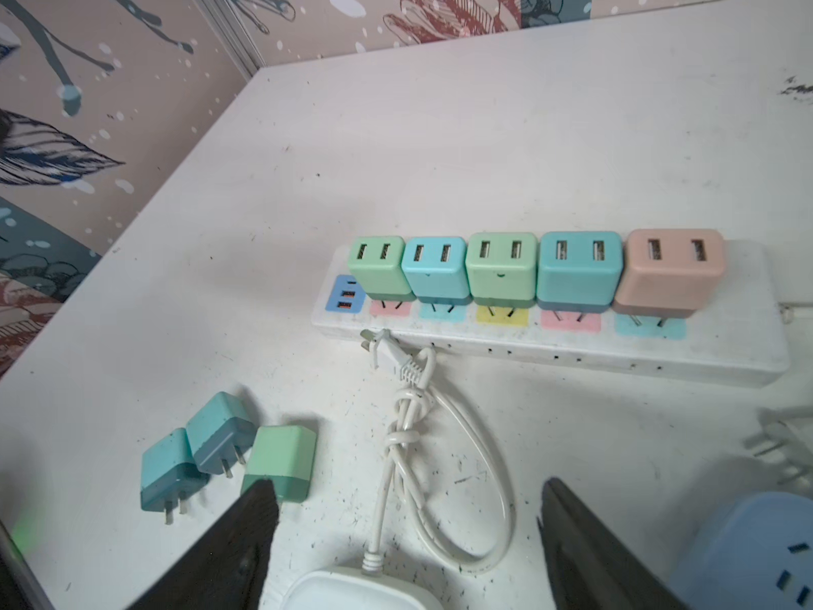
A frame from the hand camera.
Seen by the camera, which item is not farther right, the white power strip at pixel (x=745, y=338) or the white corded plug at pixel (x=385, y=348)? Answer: The white corded plug
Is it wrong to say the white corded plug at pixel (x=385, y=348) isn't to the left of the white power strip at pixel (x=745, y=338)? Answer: Yes
